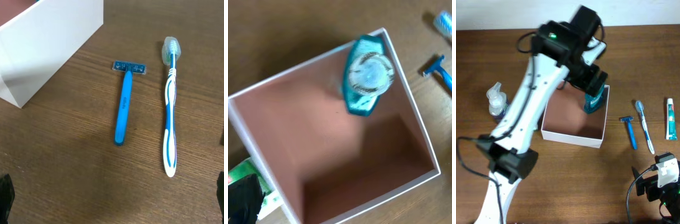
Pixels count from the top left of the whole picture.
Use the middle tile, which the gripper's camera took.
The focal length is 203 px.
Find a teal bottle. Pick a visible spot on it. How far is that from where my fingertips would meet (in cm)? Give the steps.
Where the fingertips would meet: at (359, 184), depth ≈ 9.5 cm
Teal bottle: at (367, 74), depth ≈ 14.1 cm
Forward = object depth - fingertip depth = 14.1 - 9.5 = 4.6 cm
Right of the fingertips ≈ 0.5 cm
Down from the fingertips ≈ -6.0 cm
Distance = sqrt(forward^2 + right^2 + down^2) = sqrt(4.6^2 + 0.5^2 + (-6.0)^2) = 7.6 cm
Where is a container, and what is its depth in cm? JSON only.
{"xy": [316, 143], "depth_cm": 32.4}
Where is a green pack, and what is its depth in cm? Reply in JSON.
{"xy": [244, 169], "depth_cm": 29.2}
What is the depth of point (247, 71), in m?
0.297
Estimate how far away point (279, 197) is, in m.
0.239
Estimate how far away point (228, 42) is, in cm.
28.8
